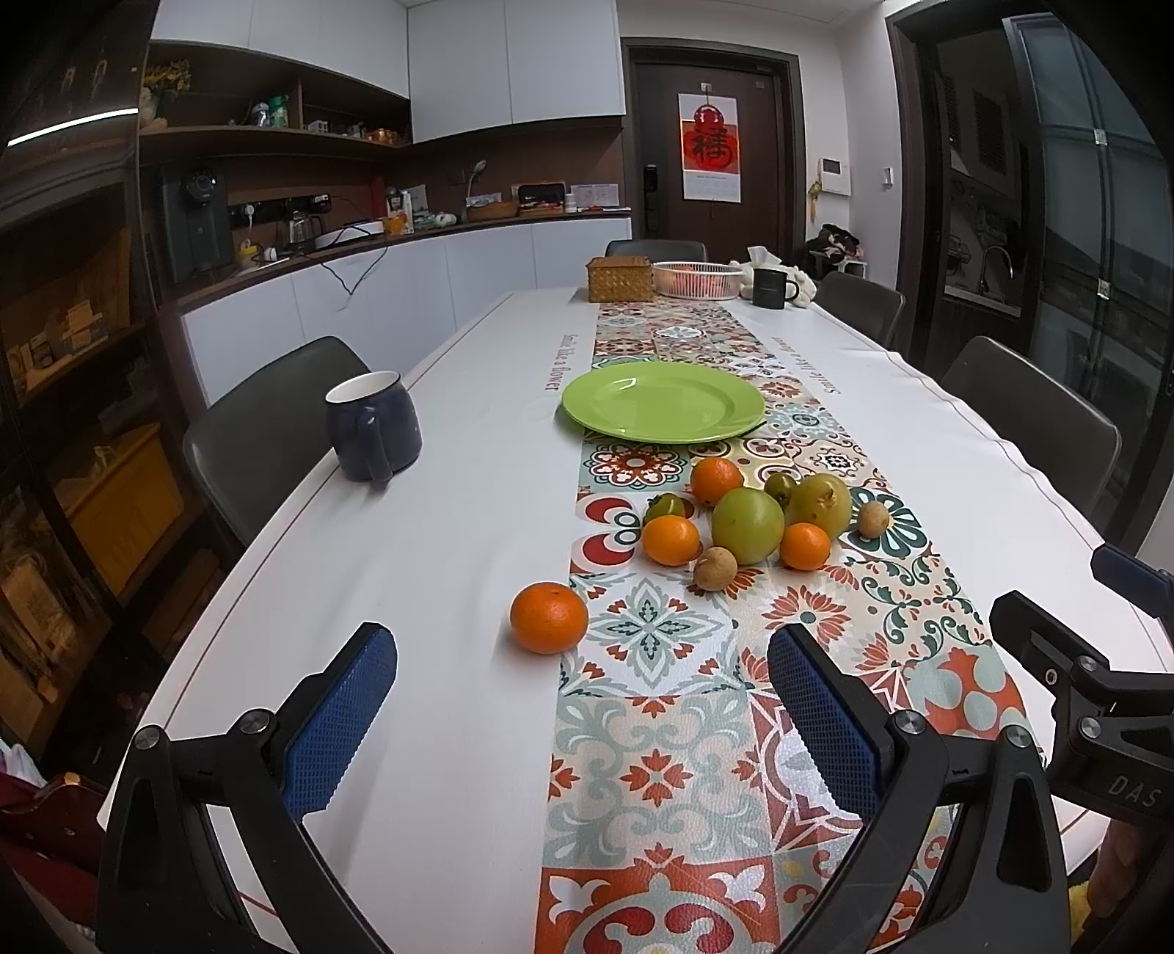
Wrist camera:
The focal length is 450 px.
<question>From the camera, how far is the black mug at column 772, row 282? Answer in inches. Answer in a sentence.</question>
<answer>Looking through the camera, the black mug at column 772, row 282 is about 36.5 inches away.</answer>
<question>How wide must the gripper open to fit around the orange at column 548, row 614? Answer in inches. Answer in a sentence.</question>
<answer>For the orange at column 548, row 614, the width is 1.6 inches.</answer>
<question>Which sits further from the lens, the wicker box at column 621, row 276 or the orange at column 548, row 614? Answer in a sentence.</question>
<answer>As for the orange at column 548, row 614 and the wicker box at column 621, row 276, the farther away is the wicker box.</answer>
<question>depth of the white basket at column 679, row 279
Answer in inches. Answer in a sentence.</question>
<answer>The distance between the lens and the white basket at column 679, row 279 is 39.6 inches.</answer>
